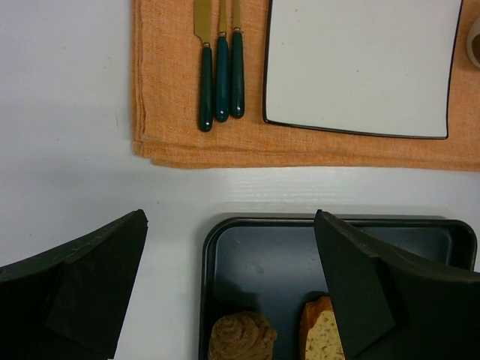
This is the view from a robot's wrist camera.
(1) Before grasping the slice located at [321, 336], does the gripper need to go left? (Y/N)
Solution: N
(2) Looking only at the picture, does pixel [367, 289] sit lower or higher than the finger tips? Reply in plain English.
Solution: Pixel [367, 289] is lower in the picture.
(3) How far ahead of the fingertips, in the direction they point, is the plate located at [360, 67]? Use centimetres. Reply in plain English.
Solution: The approach-axis offset between the TCP and the plate located at [360, 67] is 21.3 cm.
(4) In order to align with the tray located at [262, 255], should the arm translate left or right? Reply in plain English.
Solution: Compared with the jaws, the tray located at [262, 255] is off to the right.
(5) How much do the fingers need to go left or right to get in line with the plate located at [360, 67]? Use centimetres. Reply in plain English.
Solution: The lateral offset of the plate located at [360, 67] from the gripper fingertips is 13.5 cm to the right.
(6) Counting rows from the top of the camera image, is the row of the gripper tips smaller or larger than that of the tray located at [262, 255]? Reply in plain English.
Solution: The row number is smaller for the gripper tips.
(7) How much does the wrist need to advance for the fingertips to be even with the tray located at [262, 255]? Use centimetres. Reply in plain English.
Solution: Moving straight along its axis, the tool tip reaches the level of the tray located at [262, 255] after 7.1 cm.
